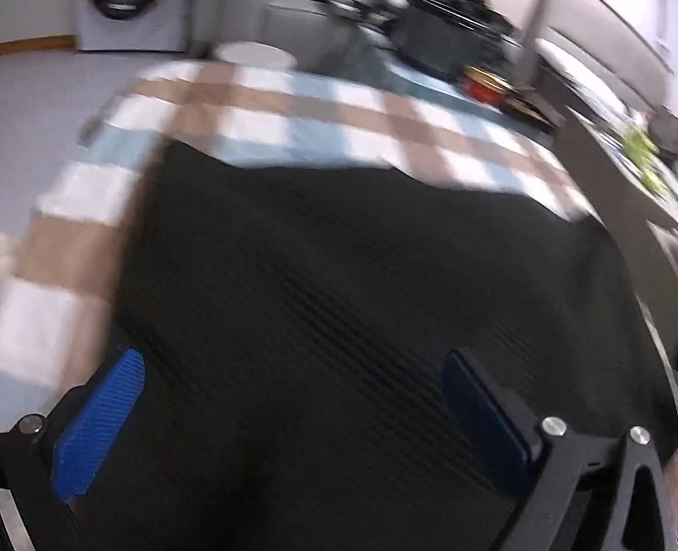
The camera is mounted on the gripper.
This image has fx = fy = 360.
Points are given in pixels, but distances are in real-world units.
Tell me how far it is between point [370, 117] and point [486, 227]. 20.2 centimetres
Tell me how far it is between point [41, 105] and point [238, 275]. 169.8 centimetres
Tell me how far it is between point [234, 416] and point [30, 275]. 17.1 centimetres
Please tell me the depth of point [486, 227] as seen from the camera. 34.5 centimetres
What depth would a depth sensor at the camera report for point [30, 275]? 17.5 centimetres
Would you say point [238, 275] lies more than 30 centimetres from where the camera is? no
